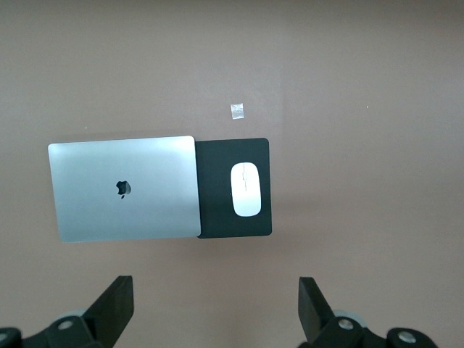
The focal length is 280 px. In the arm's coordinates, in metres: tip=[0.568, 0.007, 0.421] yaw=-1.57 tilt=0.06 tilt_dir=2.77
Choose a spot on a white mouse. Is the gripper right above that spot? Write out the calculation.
White mouse: pixel (243, 173)
Spot straight below the gripper: (233, 178)
Gap right in the picture ≈ 0.021 m
Gap up in the picture ≈ 0.009 m
Picture right, in the arm's axes = (cos(yaw), sin(yaw)) = (cos(-1.57), sin(-1.57)) = (0.001, -1.000)
Picture up, in the arm's axes = (-sin(yaw), cos(yaw)) = (1.000, 0.001)
Move = gap right * picture right + gap up * picture up = 0.021 * (0.001, -1.000) + 0.009 * (1.000, 0.001) = (0.009, -0.021) m
New position = tip + move = (0.568, 0.007) + (0.009, -0.021) = (0.577, -0.014) m
Distance to move = sqrt(0.009^2 + (-0.021)^2) = 0.023 m
Lined up (within 0.02 m)? 0.023 >= 0.02, so no
